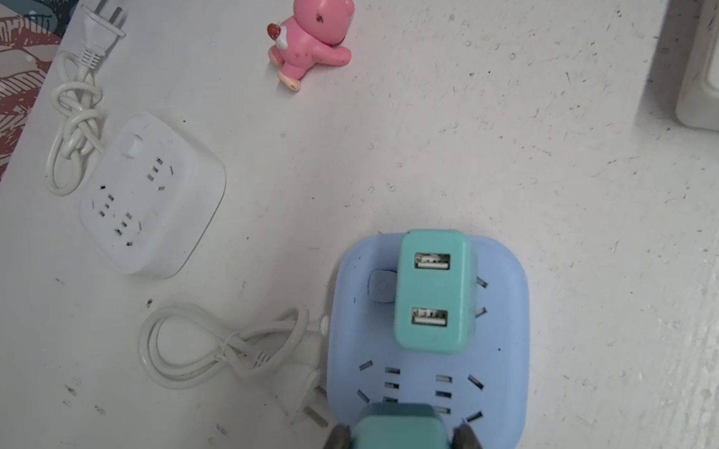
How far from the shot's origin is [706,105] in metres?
0.135

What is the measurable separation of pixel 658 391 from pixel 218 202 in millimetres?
282

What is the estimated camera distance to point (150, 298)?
28.4cm

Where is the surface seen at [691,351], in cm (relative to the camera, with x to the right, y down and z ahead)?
(14.9, 5.3, 13.6)

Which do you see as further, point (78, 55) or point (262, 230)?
point (78, 55)

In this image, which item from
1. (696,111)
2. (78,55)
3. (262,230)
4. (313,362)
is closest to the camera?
(696,111)

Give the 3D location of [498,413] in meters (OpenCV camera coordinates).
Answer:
(0.060, 0.076, 0.140)

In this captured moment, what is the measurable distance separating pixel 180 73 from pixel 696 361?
0.394 meters

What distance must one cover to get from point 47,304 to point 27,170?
0.138 metres

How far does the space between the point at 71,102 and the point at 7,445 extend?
273 millimetres

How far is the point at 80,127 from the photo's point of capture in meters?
0.328

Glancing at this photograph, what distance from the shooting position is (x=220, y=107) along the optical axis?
0.293 m

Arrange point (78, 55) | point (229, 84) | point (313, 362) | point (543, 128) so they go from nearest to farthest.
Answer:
1. point (543, 128)
2. point (313, 362)
3. point (229, 84)
4. point (78, 55)

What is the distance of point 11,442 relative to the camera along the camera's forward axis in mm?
318

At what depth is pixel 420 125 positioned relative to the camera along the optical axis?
0.708 ft

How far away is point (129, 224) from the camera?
0.262 meters

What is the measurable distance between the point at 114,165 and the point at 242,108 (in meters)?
0.100

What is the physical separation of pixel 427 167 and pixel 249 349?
0.152 m

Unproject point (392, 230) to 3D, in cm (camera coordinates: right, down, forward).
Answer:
(2.1, 0.4, 21.0)

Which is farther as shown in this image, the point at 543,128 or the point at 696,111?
the point at 543,128

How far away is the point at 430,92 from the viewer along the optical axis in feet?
0.712

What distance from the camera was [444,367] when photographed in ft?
0.501

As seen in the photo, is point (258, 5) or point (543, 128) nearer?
point (543, 128)
